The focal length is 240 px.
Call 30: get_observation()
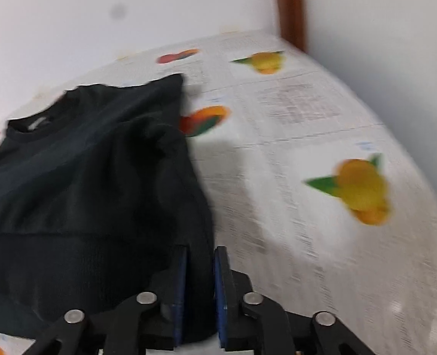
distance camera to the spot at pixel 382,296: 110 mm
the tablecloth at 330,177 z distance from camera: 178 mm
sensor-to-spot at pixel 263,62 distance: 325 mm
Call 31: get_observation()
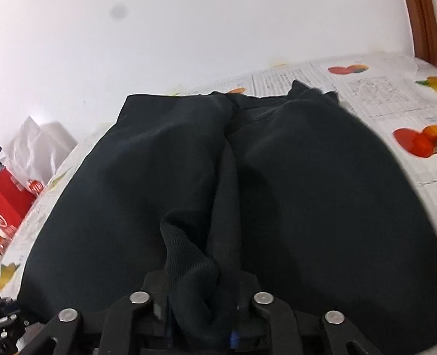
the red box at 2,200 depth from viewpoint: 539 mm
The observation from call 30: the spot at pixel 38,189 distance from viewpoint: 151 mm
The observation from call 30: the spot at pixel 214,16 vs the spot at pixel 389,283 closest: the spot at pixel 389,283
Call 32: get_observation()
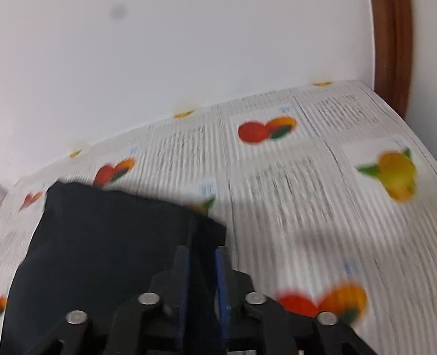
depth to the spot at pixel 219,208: 256 mm
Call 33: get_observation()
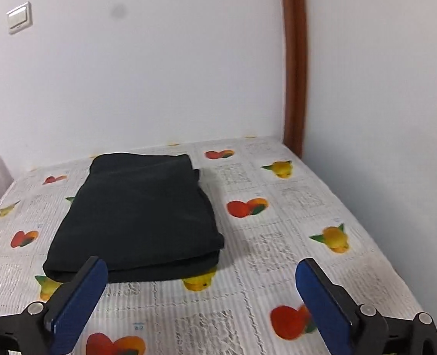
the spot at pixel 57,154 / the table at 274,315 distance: 771 mm
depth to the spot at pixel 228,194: 504 mm
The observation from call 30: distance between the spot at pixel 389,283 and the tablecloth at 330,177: 96 mm
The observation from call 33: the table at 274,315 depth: 268 mm
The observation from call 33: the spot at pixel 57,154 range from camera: 654 mm
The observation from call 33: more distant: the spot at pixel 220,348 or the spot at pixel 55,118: the spot at pixel 55,118
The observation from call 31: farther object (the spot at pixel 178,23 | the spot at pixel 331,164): the spot at pixel 178,23
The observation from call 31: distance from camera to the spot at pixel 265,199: 187 mm
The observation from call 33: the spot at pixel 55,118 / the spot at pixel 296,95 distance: 811 mm
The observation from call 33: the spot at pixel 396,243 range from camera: 439 mm
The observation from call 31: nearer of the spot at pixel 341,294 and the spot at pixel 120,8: the spot at pixel 341,294
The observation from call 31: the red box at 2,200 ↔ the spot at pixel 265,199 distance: 838 mm
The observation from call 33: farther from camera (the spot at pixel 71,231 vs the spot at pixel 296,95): the spot at pixel 296,95
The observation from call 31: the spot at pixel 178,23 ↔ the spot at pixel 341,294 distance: 554 mm
